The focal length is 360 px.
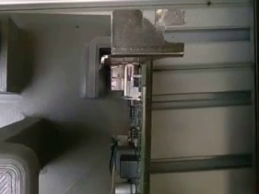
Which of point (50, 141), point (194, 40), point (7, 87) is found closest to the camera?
point (7, 87)

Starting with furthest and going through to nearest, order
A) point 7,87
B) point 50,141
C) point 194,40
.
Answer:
point 194,40 > point 50,141 > point 7,87

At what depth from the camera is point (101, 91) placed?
0.582ft

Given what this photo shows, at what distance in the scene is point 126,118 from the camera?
0.22 meters

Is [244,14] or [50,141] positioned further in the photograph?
[244,14]

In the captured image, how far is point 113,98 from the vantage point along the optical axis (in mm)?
216

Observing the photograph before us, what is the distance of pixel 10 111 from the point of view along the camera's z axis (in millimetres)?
207

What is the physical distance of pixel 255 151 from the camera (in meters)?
0.22

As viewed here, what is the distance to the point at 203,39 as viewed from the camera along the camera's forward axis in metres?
0.23

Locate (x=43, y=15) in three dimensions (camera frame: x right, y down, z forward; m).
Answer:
(-0.051, -0.048, 0.212)

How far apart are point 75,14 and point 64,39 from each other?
0.054 feet

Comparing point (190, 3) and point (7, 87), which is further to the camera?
point (190, 3)

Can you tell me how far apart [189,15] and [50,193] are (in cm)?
13.7

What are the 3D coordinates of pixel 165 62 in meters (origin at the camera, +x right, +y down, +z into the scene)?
(0.021, -0.021, 0.227)

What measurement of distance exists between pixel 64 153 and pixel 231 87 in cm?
11.1

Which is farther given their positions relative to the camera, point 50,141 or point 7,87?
point 50,141

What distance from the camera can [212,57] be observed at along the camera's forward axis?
231mm

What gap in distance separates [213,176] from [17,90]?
130mm

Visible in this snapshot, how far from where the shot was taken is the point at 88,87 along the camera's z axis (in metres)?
0.18

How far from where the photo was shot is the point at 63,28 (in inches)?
8.38

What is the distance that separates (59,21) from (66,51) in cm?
1.8

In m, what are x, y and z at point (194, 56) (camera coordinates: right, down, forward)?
(0.040, -0.025, 0.229)
